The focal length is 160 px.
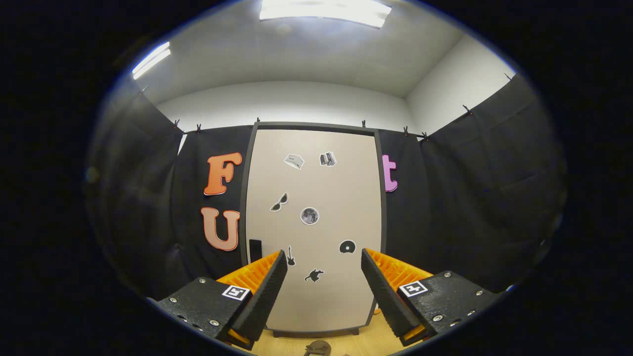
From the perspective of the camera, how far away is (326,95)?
138.6cm

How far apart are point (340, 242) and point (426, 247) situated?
895 millimetres

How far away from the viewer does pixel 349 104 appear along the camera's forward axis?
1.379 m

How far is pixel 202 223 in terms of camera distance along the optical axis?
832mm

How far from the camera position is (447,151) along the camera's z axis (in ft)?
2.640

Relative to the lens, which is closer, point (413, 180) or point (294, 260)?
point (294, 260)

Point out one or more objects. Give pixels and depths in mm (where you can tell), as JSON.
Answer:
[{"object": "brown shoe", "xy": [317, 348]}, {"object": "shoe cabinet", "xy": [316, 198], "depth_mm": 397}, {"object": "dark handle", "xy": [255, 250], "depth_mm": 340}, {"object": "light wooden floor", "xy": [366, 338]}]

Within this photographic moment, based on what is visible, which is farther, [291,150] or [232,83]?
[232,83]

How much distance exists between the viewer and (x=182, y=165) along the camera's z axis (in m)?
0.938

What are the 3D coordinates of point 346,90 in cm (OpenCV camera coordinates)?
(27.7, -117.1, 146.2)

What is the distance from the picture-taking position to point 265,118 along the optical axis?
1206 mm

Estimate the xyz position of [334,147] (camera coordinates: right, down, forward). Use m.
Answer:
(0.038, -0.119, 0.436)

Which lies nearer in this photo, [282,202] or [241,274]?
[241,274]

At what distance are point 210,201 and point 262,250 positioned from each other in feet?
2.580

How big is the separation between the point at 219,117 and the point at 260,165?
50.22 inches

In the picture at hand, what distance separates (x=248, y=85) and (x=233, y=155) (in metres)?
1.110

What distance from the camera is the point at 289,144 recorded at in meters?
0.425

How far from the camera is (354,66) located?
4.085 ft
